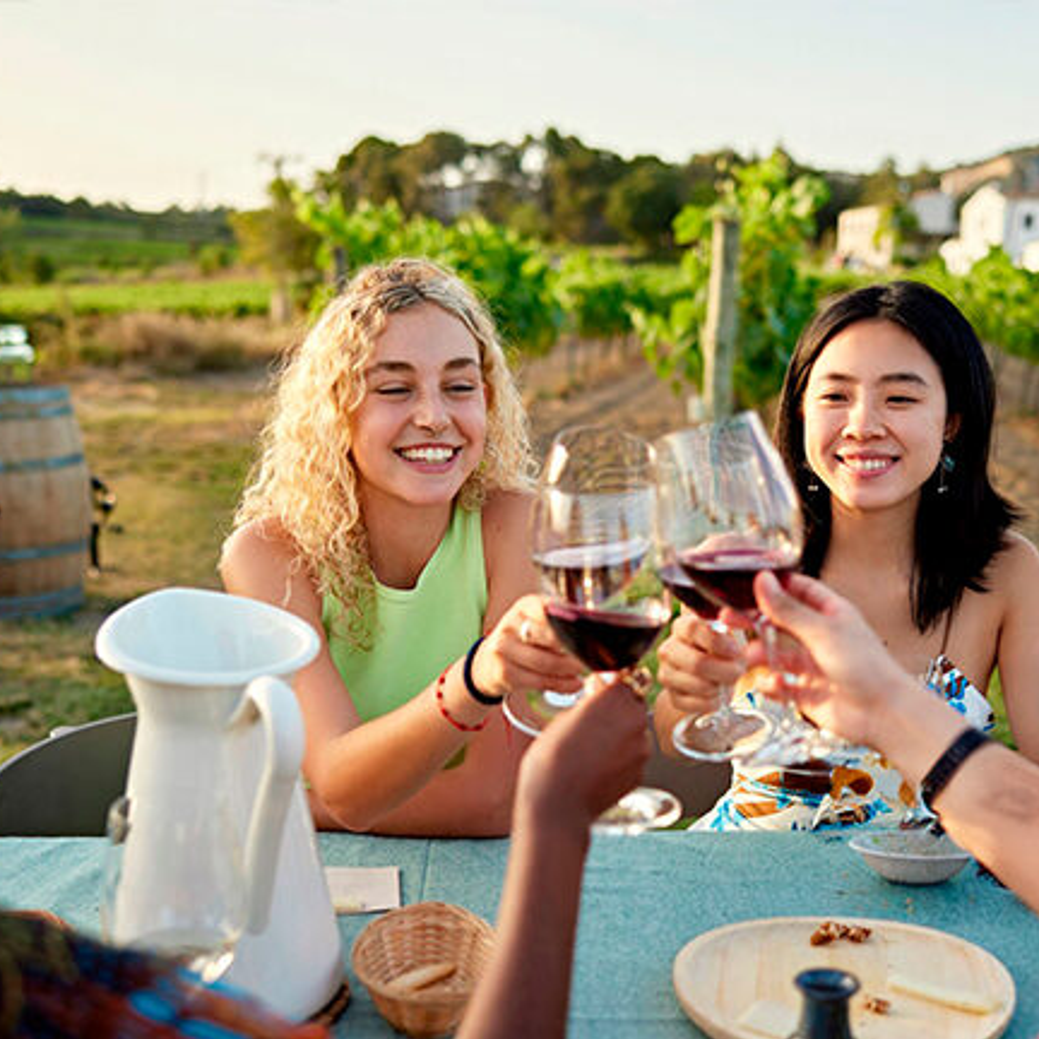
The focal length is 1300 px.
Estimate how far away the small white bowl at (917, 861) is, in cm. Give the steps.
Opposite edges: (852, 851), (969, 855)
Physical size ~ 19.0 cm
Apparent size = sqrt((969 - 852)**2 + (855 - 851)**2) = 117 px
Distance from the camera = focal length * physical size / apparent size = 1300 * 19.0 / 117 = 211.1 cm
